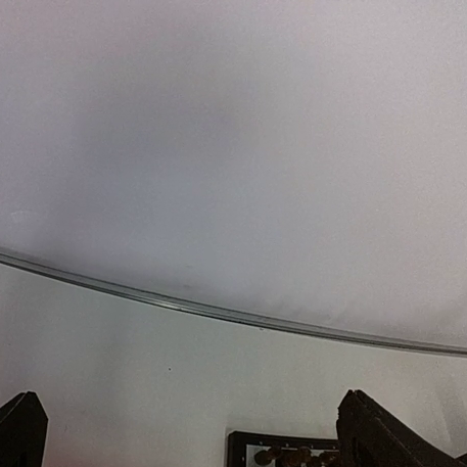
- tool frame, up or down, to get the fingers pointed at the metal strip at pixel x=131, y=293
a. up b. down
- b
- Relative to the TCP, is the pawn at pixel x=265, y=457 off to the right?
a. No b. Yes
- b
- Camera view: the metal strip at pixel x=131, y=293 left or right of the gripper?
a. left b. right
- a
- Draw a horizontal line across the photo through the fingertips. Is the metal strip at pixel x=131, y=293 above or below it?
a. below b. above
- b
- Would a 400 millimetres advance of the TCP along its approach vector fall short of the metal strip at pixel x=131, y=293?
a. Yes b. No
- b
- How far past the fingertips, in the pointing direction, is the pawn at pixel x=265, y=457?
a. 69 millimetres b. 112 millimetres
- b
